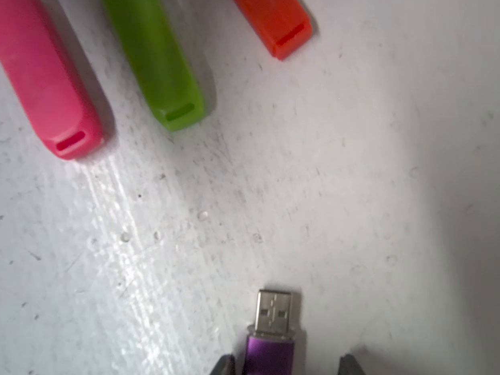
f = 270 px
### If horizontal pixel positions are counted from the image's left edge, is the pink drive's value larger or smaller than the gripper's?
smaller

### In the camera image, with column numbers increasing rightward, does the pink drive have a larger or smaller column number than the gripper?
smaller

